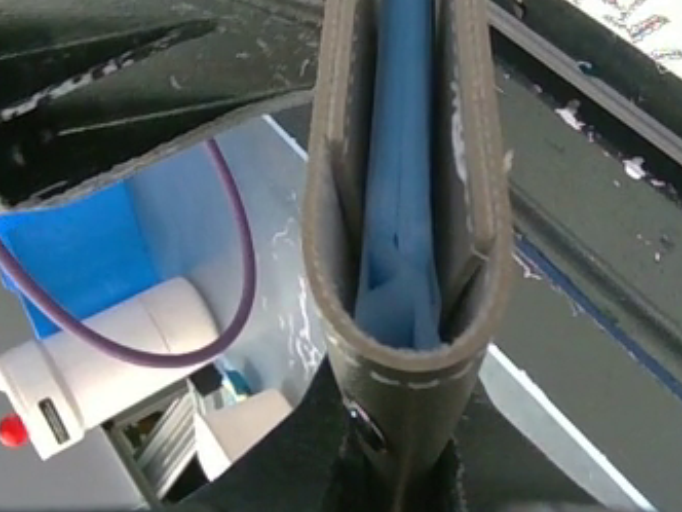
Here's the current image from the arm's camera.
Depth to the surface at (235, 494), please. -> 82 millimeters.
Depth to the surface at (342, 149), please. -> 86 millimeters.
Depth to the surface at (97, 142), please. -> 176 millimeters.
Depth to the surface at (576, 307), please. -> 293 millimeters.
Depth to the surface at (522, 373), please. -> 342 millimeters.
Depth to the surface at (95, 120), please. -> 175 millimeters.
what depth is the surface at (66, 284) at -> 772 millimeters.
